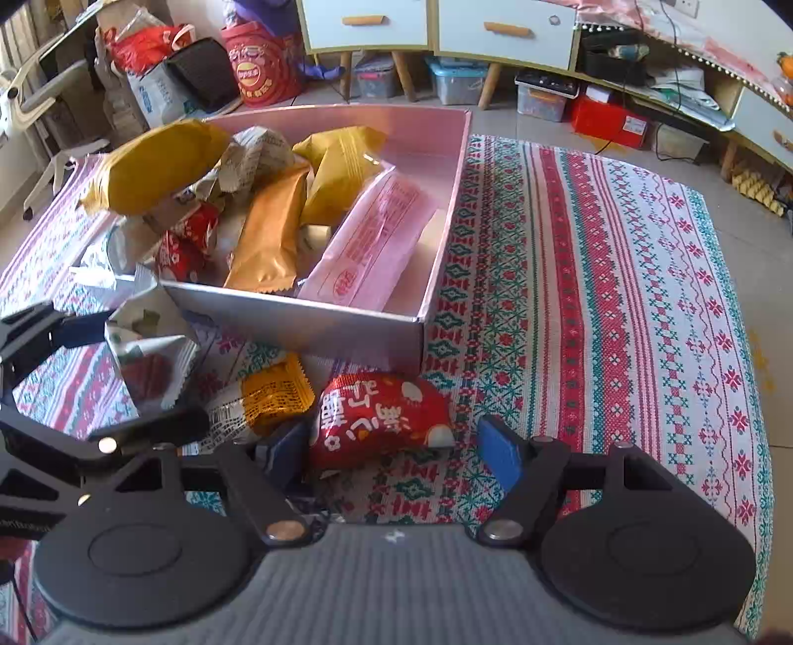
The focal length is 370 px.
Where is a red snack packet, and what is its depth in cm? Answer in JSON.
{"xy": [370, 415], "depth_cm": 13.6}
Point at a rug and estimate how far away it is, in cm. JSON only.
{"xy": [588, 321], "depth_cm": 18.6}
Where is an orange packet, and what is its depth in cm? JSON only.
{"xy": [265, 254], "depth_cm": 17.5}
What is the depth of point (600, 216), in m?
0.233
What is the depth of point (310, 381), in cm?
17.8
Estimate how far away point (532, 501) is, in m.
0.063
